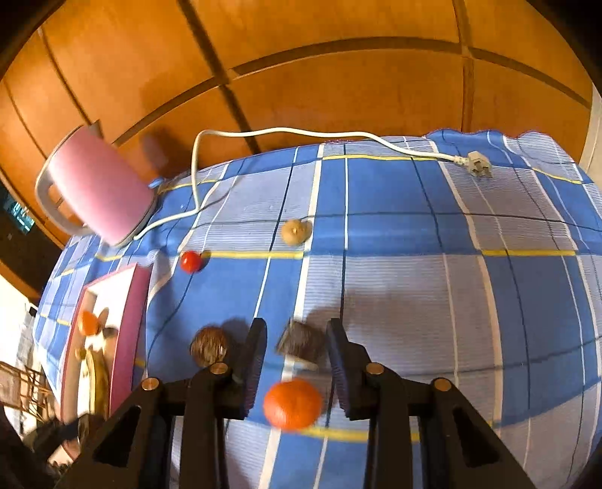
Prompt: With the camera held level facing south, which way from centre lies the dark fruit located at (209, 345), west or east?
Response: east

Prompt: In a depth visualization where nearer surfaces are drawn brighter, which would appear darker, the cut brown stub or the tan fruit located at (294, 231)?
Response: the tan fruit

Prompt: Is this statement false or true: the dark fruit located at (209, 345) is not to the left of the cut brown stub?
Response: false

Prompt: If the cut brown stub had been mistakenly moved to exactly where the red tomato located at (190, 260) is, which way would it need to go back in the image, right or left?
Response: right

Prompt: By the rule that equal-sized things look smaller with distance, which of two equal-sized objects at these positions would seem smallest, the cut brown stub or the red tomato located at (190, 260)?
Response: the red tomato

